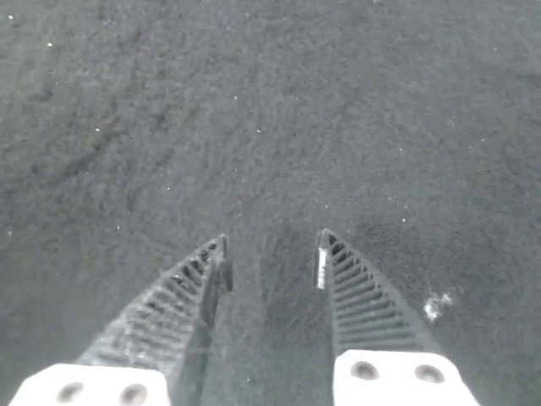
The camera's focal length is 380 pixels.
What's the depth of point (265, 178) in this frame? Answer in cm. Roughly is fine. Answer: 16
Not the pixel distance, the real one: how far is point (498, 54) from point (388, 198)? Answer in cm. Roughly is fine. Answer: 8
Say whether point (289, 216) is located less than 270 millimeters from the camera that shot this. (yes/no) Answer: Yes
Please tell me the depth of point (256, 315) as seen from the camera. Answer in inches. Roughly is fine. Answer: 6
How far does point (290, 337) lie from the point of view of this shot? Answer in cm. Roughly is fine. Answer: 15
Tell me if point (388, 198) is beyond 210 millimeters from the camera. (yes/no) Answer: No
